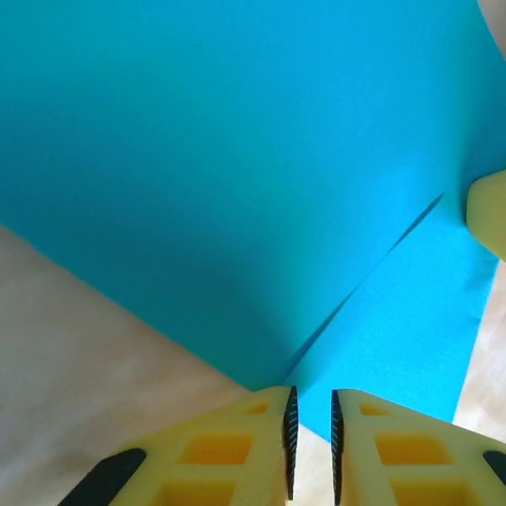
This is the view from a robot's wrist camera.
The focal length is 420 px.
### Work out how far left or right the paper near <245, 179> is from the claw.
Left by 0.5 inches

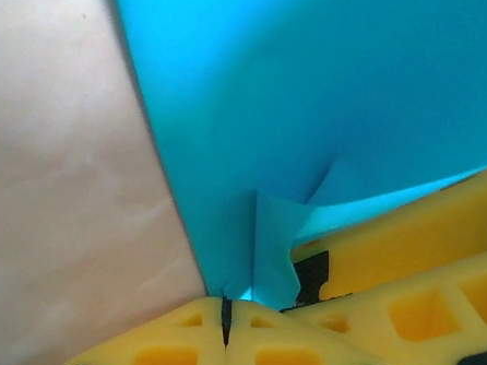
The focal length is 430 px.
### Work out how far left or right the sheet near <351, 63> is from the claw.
Right by 1.0 inches

